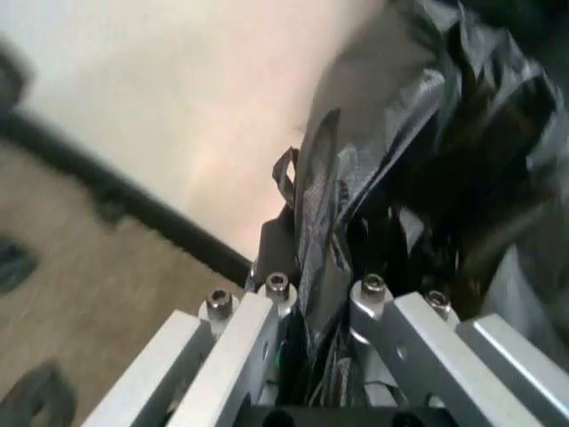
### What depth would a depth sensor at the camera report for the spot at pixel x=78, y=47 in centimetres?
31.3 centimeters.

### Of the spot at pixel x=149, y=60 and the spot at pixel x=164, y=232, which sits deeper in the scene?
The spot at pixel x=164, y=232.

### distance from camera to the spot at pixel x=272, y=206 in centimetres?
42.3 centimeters.

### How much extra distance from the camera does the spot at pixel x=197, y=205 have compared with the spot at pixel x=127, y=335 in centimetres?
5.7 centimeters.

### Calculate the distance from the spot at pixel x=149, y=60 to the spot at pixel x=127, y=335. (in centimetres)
25.9 centimeters.

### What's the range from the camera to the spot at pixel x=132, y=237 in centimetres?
42.8 centimeters.

